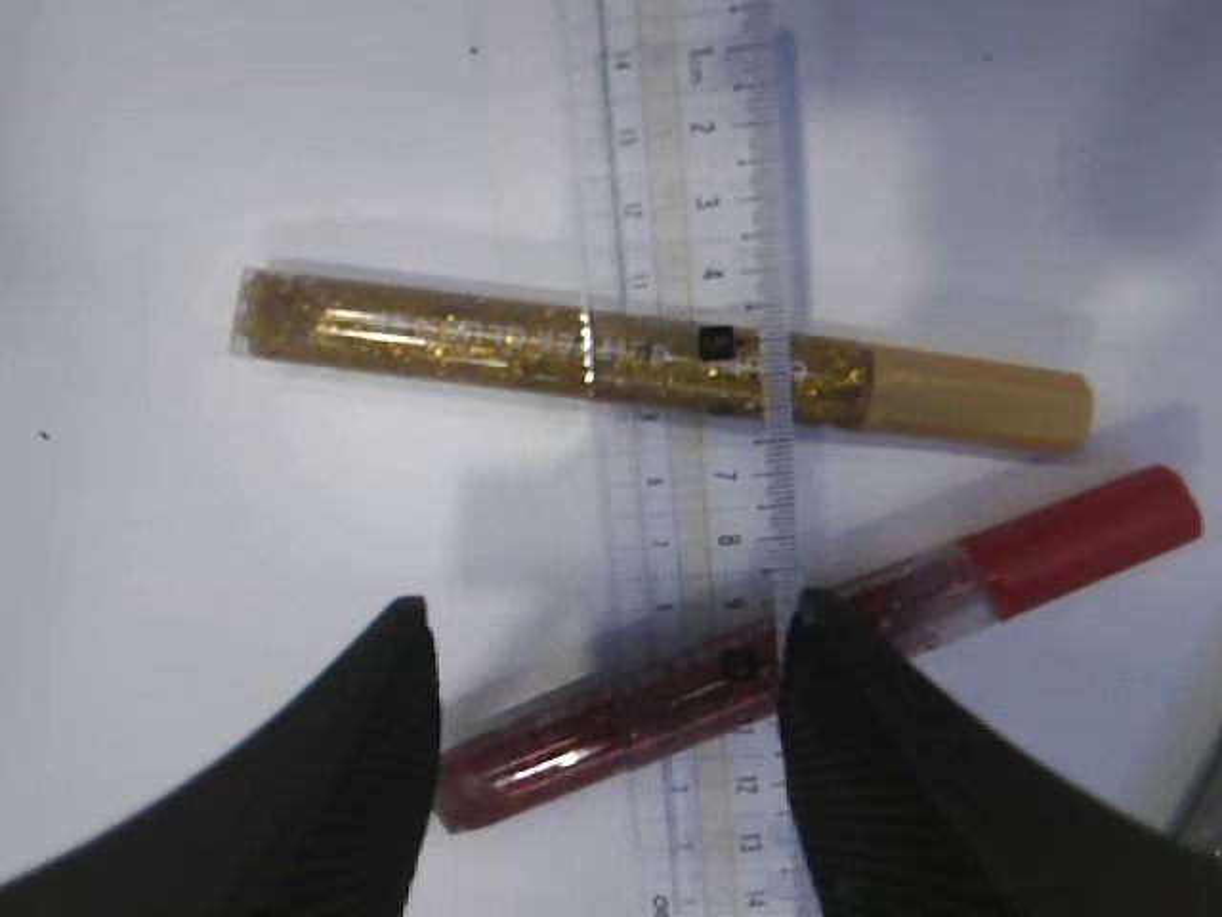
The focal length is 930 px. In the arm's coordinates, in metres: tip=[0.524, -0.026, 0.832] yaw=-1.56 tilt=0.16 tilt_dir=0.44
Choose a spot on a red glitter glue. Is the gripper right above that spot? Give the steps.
Red glitter glue: at (699, 696)
Spot straight below the gripper: (617, 512)
Error right in the image ≈ 0.014 m
Error up in the image ≈ -0.025 m
Image right, in the arm's axes = (cos(yaw), sin(yaw)) = (cos(-1.56), sin(-1.56)) = (0.011, -1.000)
Image up, in the arm's axes = (-sin(yaw), cos(yaw)) = (1.000, 0.011)
Move = error right × image right + error up × image up = 0.014 × (0.011, -1.000) + (-0.025) × (1.000, 0.011) = (-0.025, -0.014) m
New position = tip + move = (0.524, -0.026) + (-0.025, -0.014) = (0.499, -0.040) m
Distance to move = √((-0.025)² + (-0.014)²) = 0.029 m
Lined up (within 0.02 m)? 0.029 ≥ 0.02, so no
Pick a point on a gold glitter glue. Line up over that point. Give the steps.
Gold glitter glue: at (650, 356)
Spot straight below the gripper: (617, 512)
Error right in the image ≈ 0.005 m
Error up in the image ≈ 0.028 m
Image right, in the arm's axes = (cos(yaw), sin(yaw)) = (cos(-1.56), sin(-1.56)) = (0.011, -1.000)
Image up, in the arm's axes = (-sin(yaw), cos(yaw)) = (1.000, 0.011)
Move = error right × image right + error up × image up = 0.005 × (0.011, -1.000) + 0.028 × (1.000, 0.011) = (0.028, -0.005) m
New position = tip + move = (0.524, -0.026) + (0.028, -0.005) = (0.552, -0.031) m
Distance to move = √(0.028² + (-0.005)²) = 0.028 m
Lined up before moving (within 0.02 m)? 0.028 ≥ 0.02, so no
